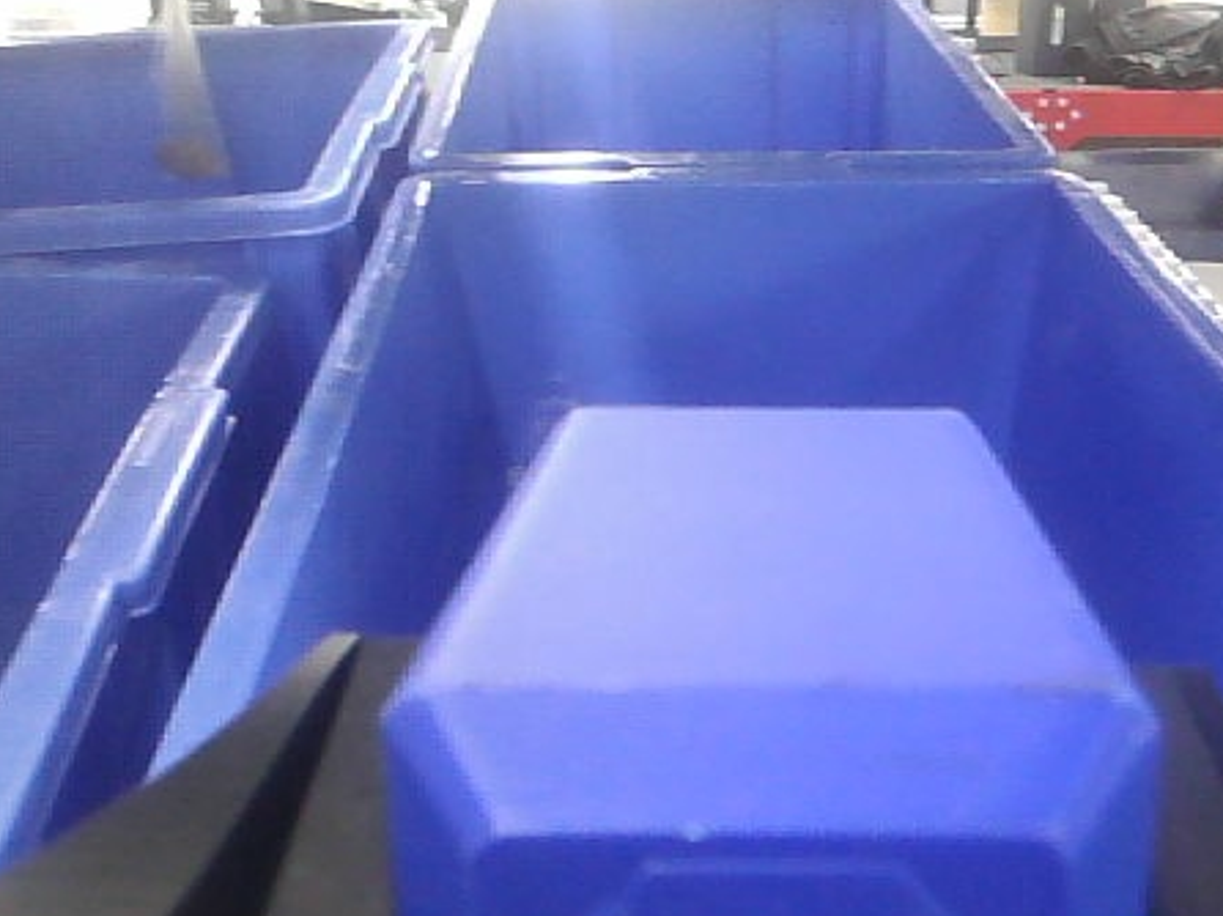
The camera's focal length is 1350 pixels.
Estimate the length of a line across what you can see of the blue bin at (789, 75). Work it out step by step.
Actual size ≈ 33.6 cm
Opposite edges: (445, 77), (982, 74)
Size in pixels = √((982 - 445)² + (77 - 74)²) = 537 px
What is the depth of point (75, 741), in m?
0.344
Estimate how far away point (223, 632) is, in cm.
35.9
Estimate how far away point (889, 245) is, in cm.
70.6
